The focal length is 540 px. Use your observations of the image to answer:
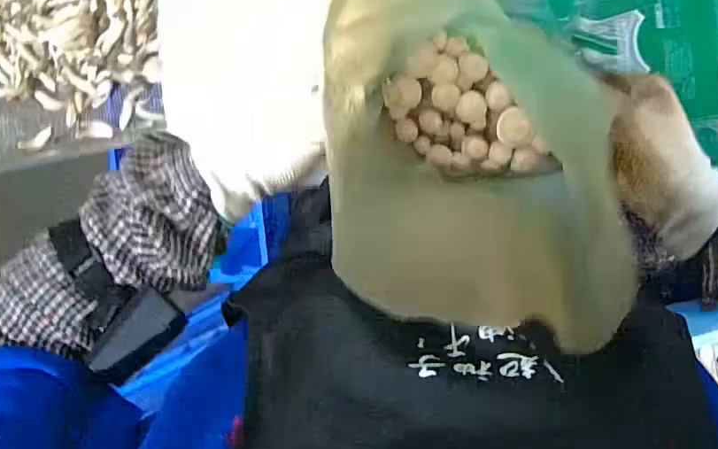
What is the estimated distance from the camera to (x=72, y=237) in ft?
1.051

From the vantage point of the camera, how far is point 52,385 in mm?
261

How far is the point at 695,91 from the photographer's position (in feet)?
1.814

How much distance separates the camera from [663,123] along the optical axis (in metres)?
0.305

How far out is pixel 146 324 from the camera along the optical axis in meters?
0.314
